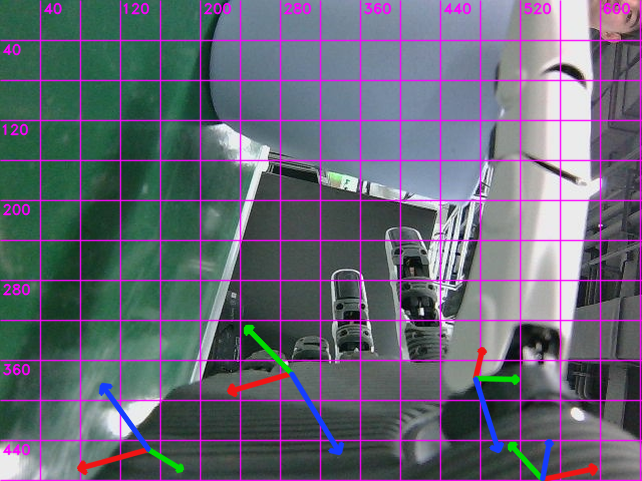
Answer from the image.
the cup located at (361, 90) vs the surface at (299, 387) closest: the surface at (299, 387)
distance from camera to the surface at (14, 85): 0.07 metres
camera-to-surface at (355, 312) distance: 0.23 metres
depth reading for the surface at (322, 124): 0.14 metres
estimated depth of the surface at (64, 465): 0.12 metres
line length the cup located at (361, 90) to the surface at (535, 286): 0.08 metres
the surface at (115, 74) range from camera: 0.10 metres
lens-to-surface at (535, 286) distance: 0.08 metres
